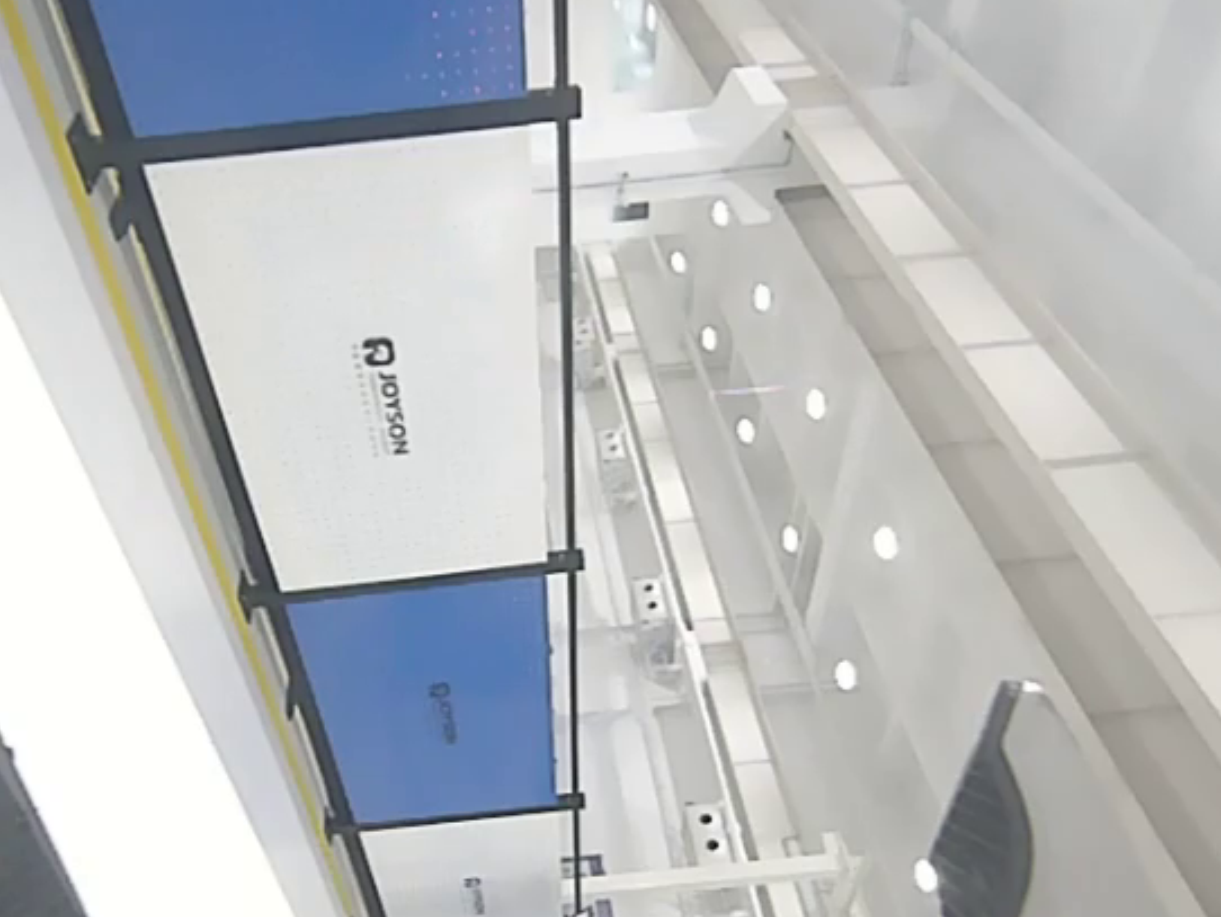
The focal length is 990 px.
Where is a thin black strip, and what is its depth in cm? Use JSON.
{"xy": [530, 109], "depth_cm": 174.3}
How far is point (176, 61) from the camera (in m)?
1.694
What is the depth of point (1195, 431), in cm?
398.4
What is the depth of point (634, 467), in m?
5.668
